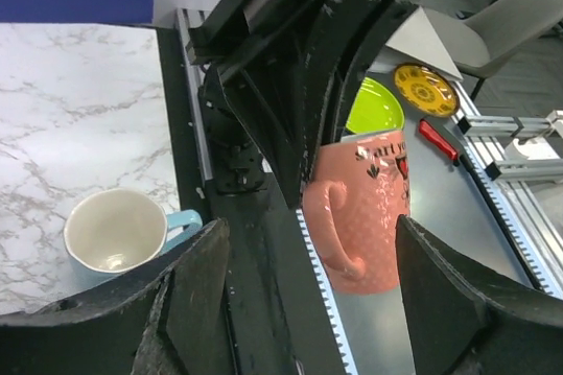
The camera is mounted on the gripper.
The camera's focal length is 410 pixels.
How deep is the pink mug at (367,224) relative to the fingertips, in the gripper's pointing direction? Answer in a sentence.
Along where the gripper points, the separation between its tips and the pink mug at (367,224) is 36 mm.

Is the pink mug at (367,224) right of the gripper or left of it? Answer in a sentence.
To grasp the pink mug at (367,224), the jaws have to slide right.

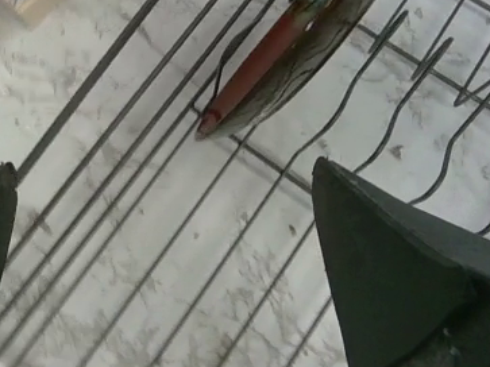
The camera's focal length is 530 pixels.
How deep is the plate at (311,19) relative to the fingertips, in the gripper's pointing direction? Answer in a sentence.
Along where the gripper points, the separation between its tips and the plate at (311,19) is 80 mm.

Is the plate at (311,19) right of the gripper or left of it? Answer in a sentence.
To grasp the plate at (311,19), the jaws have to slide right.

